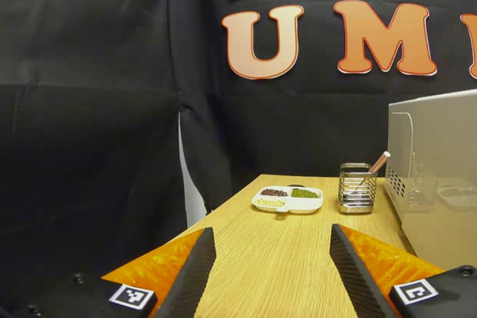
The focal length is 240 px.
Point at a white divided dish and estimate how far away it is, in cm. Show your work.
Position in the image: (293, 204)
Opposite edges: (253, 198), (322, 201)
Size in pixels = sqrt((322 - 253)^2 + (201 - 198)^2) = 69 px
Actual size: about 16.4 cm
Distance from the camera = focal length * actual size / size in pixels = 240 * 16.4 / 69 = 57.0 cm
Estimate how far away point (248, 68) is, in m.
0.910
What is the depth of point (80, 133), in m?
0.533
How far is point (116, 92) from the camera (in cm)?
66.6
